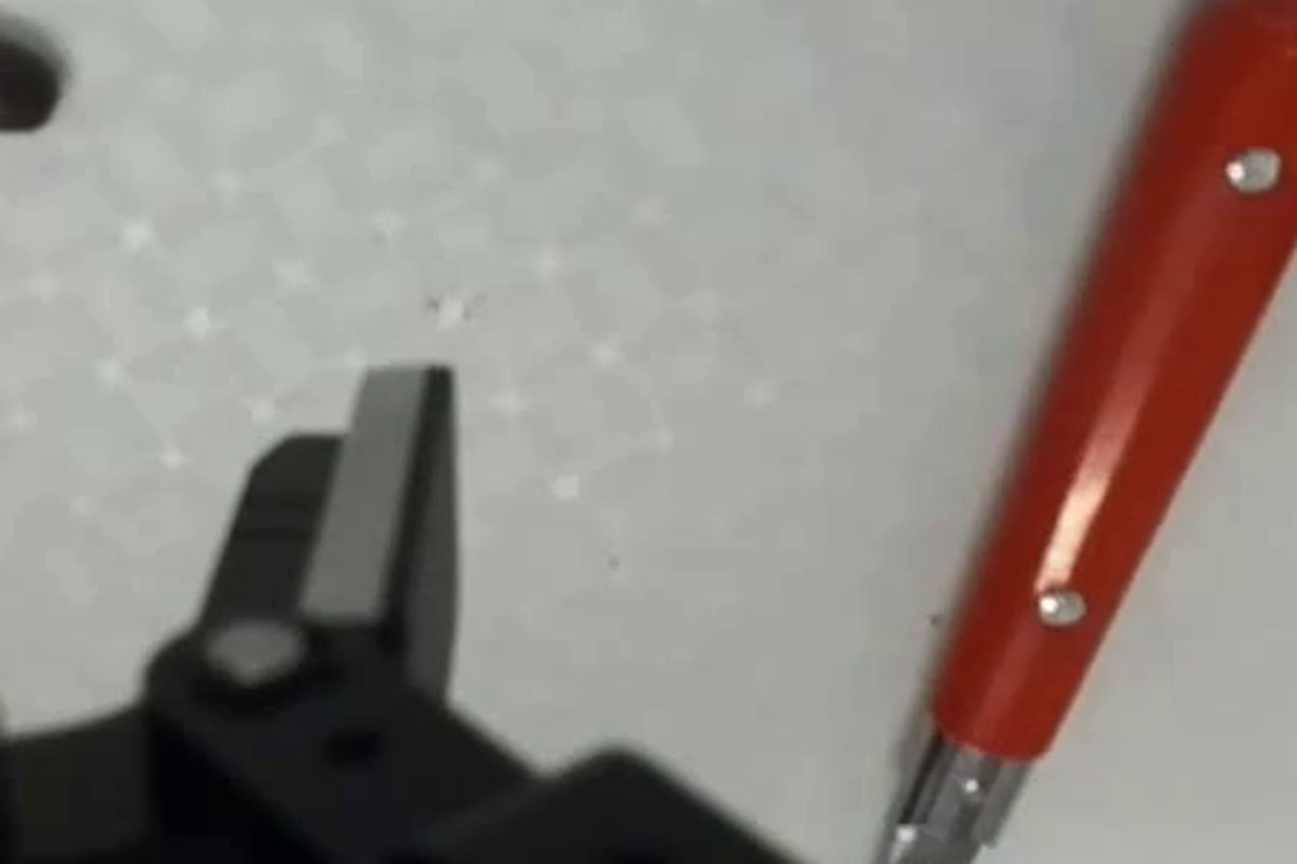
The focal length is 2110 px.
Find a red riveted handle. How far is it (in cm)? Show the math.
Pixel: (1264, 84)
Endpoints: (1066, 333), (1218, 400)
Apparent size = sqrt((1218 - 1066)^2 + (400 - 333)^2) = 166 px
True size ≈ 1.6 cm
Distance = focal length * true size / apparent size = 2110 * 1.6 / 166 = 20.3 cm
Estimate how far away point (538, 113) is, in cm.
20.5
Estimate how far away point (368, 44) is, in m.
0.202
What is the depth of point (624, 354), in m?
0.215
